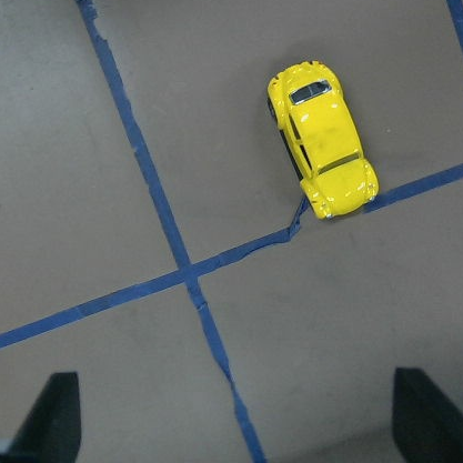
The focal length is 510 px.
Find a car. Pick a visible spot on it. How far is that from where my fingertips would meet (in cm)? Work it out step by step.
Where the fingertips would meet: pixel (234, 386), depth ≈ 16.0 cm
Car: pixel (308, 108), depth ≈ 32.8 cm
Ahead = object depth − fingertip depth = 32.8 − 16.0 = 16.8 cm
Right of the fingertips ≈ 5.8 cm
Down from the fingertips ≈ -11.4 cm
Distance = √(ahead² + right² + down²) = √(16.8² + 5.8² + (-11.4)²) = 21.1 cm
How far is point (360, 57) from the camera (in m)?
0.359
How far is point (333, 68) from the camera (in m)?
0.360
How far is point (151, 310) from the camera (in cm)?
38.0
